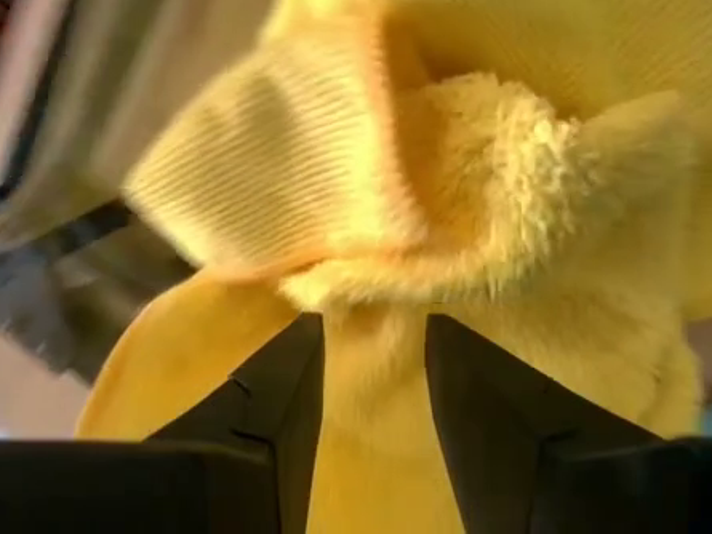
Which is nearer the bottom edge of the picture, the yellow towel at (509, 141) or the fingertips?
The fingertips
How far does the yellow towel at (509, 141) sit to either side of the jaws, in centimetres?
Right by 2.6 centimetres
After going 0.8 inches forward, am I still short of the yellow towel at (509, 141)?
No
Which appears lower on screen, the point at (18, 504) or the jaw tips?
The point at (18, 504)
